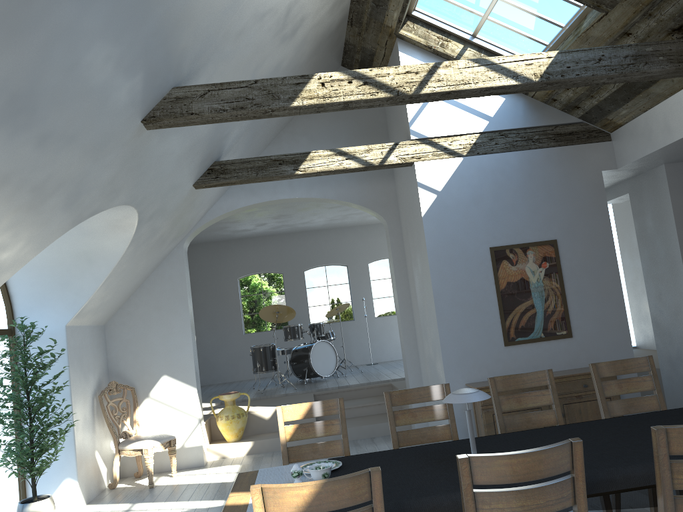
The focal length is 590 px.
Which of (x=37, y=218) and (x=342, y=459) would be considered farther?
(x=37, y=218)

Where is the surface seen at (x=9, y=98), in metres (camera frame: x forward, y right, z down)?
(2.89, -1.62, -0.77)

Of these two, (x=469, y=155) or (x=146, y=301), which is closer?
(x=469, y=155)

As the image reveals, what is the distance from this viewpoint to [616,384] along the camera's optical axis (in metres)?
4.20

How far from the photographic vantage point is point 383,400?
27.4 ft

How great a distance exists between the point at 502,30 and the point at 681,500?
16.5ft

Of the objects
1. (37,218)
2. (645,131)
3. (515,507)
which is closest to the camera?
(515,507)

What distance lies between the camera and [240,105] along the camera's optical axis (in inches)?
167

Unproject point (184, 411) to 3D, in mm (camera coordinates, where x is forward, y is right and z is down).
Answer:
(7109, -1888, 1872)

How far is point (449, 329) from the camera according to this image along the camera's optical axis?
20.1ft

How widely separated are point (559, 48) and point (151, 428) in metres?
6.12

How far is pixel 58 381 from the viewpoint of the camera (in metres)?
5.93

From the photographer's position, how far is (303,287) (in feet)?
41.0

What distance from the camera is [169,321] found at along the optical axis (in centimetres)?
721

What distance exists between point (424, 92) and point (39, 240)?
297 centimetres

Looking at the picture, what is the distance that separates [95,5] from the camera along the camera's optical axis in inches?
115

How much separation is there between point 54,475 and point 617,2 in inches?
259

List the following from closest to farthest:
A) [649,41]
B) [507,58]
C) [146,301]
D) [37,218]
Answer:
[37,218] < [507,58] < [649,41] < [146,301]

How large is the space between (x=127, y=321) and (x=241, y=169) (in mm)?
2501

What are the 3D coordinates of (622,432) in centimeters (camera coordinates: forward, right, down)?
(322, 153, 96)

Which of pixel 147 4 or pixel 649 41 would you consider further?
pixel 649 41

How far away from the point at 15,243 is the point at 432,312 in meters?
3.99

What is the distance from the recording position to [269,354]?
1005 cm
